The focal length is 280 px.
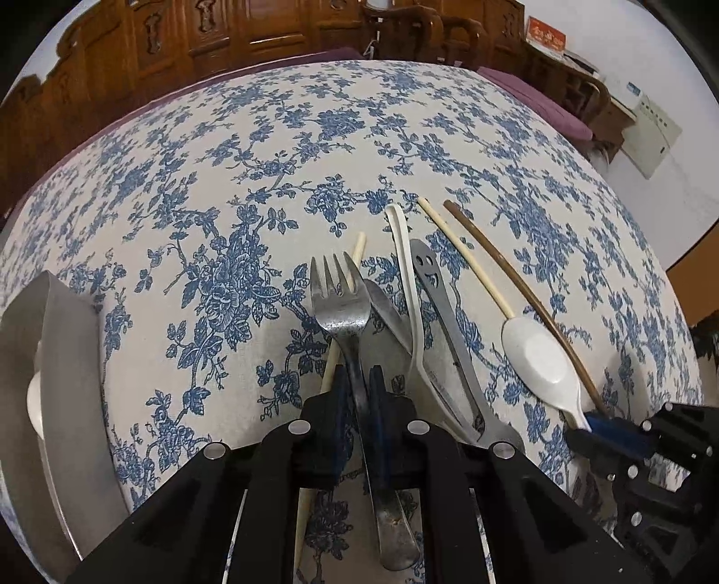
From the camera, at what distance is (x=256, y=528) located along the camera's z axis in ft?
0.136

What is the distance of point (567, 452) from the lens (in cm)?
11.2

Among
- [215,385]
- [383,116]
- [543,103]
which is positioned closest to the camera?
[215,385]

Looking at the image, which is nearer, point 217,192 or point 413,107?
point 217,192

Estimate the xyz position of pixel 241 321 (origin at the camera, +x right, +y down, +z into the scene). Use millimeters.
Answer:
(-63, 9, 140)

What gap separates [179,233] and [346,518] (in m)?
0.205

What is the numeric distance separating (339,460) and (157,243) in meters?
0.191

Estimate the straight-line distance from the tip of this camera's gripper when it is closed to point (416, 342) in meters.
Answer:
0.035

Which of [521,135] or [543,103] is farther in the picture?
[543,103]

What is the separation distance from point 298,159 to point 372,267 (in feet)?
0.400

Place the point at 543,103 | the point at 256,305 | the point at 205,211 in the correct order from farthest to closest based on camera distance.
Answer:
1. the point at 543,103
2. the point at 205,211
3. the point at 256,305

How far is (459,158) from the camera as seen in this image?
216 millimetres

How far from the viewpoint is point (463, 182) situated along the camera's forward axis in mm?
199

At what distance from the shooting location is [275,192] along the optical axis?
0.592 ft

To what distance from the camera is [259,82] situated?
0.300m

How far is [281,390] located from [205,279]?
0.275 ft

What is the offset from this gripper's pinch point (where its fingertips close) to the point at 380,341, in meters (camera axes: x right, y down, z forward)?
(0.011, -0.017, 0.009)

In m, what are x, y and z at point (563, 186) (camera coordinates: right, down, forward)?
(0.223, -0.130, 0.219)

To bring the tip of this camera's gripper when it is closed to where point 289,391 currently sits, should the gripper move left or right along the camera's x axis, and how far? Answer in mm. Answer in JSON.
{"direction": "left", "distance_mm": 33}

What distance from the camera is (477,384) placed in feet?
0.427

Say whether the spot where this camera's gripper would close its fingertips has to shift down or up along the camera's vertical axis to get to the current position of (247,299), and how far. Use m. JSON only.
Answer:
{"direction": "up", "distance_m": 0.038}

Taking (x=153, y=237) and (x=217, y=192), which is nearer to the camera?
(x=153, y=237)

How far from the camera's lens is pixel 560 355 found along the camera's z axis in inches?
5.07

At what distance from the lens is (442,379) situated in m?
0.131

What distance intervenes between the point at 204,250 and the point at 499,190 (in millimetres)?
234

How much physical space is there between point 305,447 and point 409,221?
5.87 inches

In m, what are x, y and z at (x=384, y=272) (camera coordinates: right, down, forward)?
(0.015, -0.019, 0.157)
